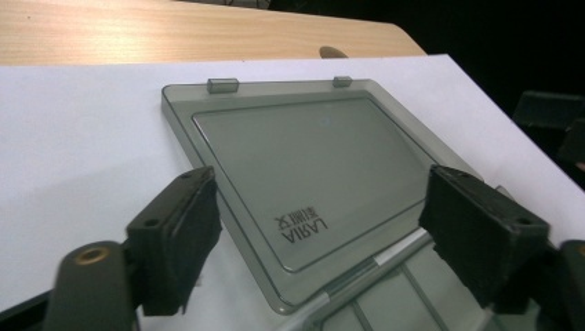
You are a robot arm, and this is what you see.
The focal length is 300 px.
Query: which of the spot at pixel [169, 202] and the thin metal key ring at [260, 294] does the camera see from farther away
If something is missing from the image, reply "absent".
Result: absent
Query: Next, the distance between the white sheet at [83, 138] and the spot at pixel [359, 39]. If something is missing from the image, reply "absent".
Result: 375 mm.
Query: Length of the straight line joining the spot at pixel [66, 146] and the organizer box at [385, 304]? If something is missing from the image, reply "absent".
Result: 179 mm.
